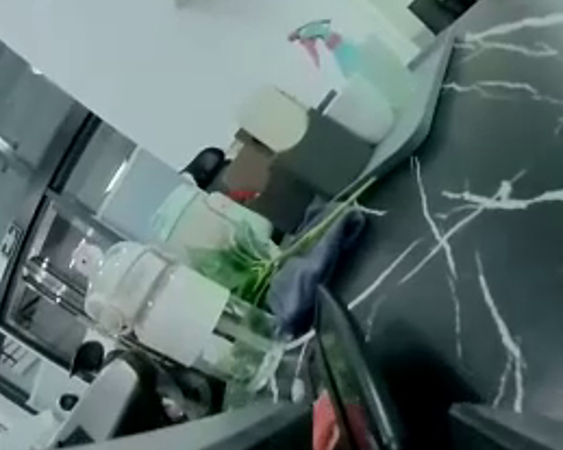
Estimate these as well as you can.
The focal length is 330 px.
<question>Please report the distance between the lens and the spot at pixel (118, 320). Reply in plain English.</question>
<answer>Depth: 10.5 inches.</answer>
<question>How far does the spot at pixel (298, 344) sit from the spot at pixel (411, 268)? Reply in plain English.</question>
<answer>My estimate is 5.2 inches.</answer>
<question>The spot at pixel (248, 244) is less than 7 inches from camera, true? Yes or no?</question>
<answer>No.</answer>
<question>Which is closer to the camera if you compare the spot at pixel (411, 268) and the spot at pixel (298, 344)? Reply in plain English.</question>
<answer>The nearer one is the spot at pixel (411, 268).</answer>
